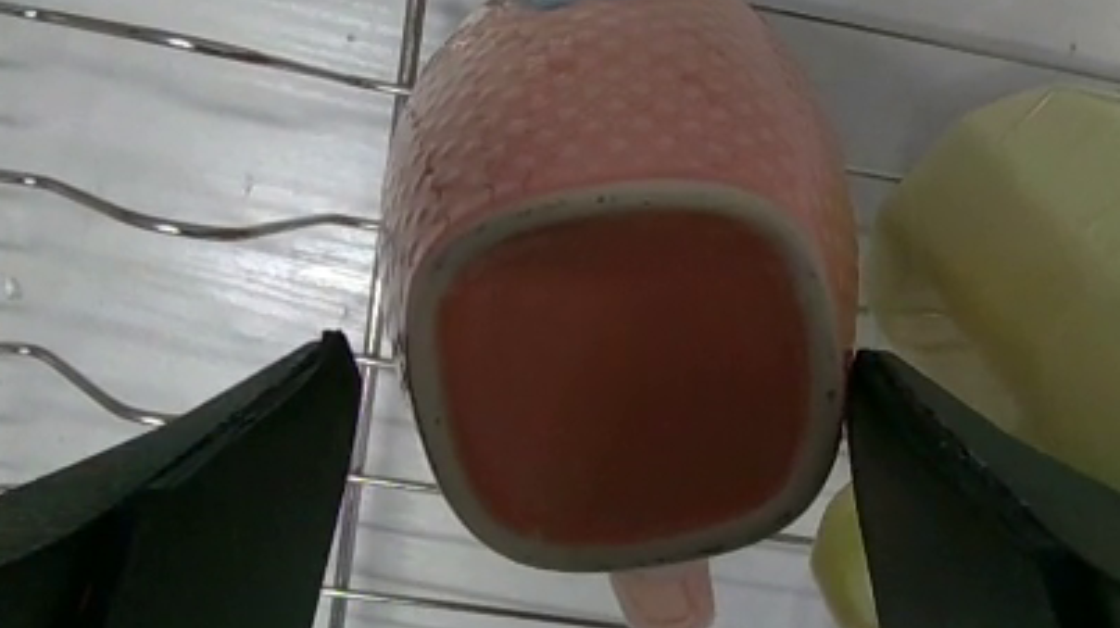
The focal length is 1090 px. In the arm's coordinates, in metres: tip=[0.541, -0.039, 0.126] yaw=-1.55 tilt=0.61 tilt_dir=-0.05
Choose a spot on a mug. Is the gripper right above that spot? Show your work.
Mug: at (621, 232)
Where the gripper would land: (600, 369)
Gap right in the image ≈ 0.003 m
Gap up in the image ≈ 0.026 m
Image right, in the arm's axes = (cos(yaw), sin(yaw)) = (cos(-1.55), sin(-1.55)) = (0.021, -1.000)
Image up, in the arm's axes = (-sin(yaw), cos(yaw)) = (1.000, 0.021)
Move = gap right * image right + gap up * image up = 0.003 * (0.021, -1.000) + 0.026 * (1.000, 0.021) = (0.026, -0.002) m
Target = tip + move = (0.541, -0.039) + (0.026, -0.002) = (0.567, -0.041) m
Distance to move = sqrt(0.026^2 + (-0.002)^2) = 0.026 m
Lined up (within 0.02 m)? 0.026 >= 0.02, so no
